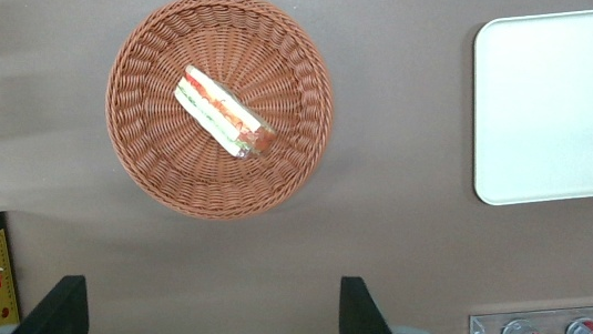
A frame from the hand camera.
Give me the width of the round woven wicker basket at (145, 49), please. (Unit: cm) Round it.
29 cm.

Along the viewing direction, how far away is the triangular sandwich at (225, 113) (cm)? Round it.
51 cm.

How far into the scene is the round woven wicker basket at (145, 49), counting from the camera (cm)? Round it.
56 cm.

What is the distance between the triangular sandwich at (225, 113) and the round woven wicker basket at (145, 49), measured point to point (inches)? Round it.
6 in.

